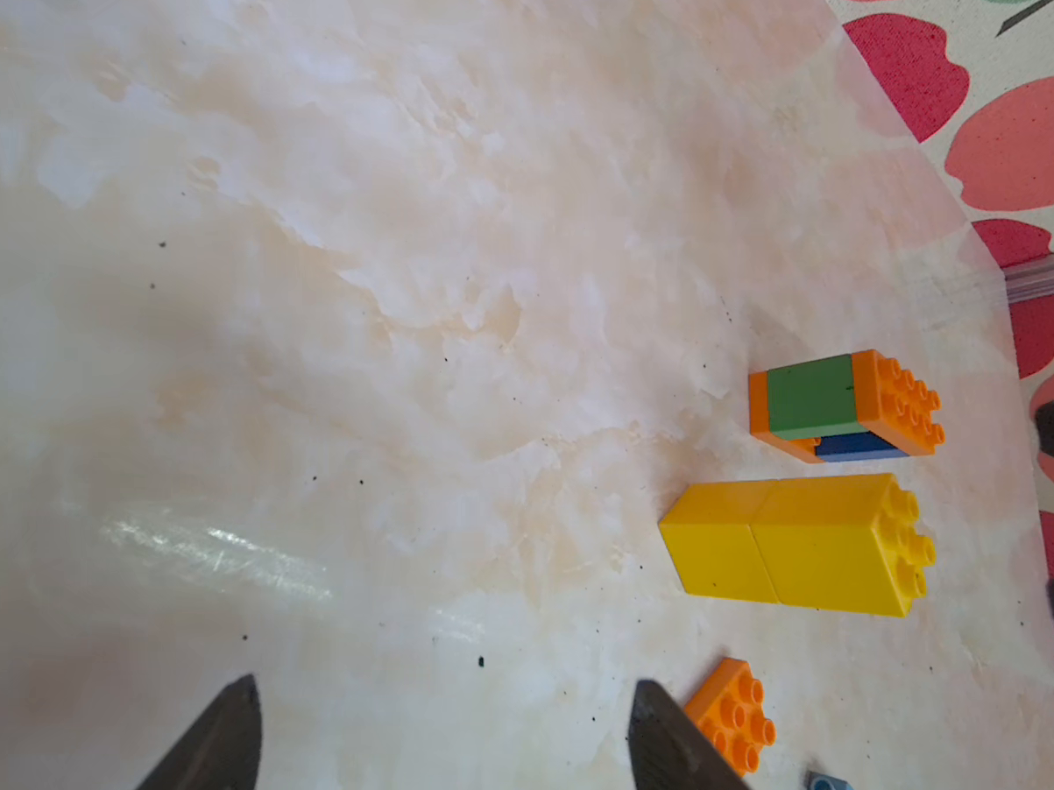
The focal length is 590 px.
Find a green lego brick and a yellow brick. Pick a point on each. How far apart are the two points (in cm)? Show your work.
Green lego brick: at (809, 391), depth ≈ 28.2 cm
Yellow brick: at (704, 526), depth ≈ 22.6 cm
Offset in the image plane ≈ 8.9 cm
Depth offset = 28.2 - 22.6 = 5.6 cm
Straight-line distance = √(offset in the image plane² + depth offset²) = √(8.9² + 5.6²) = 10.5 cm
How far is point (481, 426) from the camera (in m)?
0.20
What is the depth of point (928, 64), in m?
0.57
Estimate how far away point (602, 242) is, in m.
0.26
